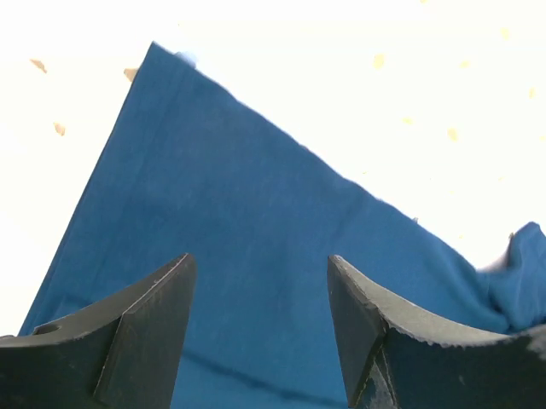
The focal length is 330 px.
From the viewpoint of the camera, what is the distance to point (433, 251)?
33.1cm

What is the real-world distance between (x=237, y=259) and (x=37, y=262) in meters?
0.133

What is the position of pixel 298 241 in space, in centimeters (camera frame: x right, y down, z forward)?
(1.6, 2.9, 28.0)

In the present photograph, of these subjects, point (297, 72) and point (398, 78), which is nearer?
point (297, 72)

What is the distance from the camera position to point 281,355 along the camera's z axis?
287 mm

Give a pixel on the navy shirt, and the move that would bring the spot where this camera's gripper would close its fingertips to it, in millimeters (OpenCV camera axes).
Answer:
(213, 187), offset (-40, -39, 100)

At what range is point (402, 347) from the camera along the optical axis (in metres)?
0.064

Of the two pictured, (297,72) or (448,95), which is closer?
(297,72)

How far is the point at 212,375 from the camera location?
26.4 centimetres

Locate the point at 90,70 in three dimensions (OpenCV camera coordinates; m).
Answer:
(-0.122, -0.089, 0.213)

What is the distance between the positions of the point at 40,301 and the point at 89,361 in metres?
0.195

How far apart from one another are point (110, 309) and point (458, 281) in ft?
1.161

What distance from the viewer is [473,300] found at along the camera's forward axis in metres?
0.357

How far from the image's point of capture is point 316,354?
300 mm

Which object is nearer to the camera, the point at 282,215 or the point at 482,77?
the point at 282,215

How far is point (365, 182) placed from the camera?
30.2 cm

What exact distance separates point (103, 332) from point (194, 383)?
8.72 inches

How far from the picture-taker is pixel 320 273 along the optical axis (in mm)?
292
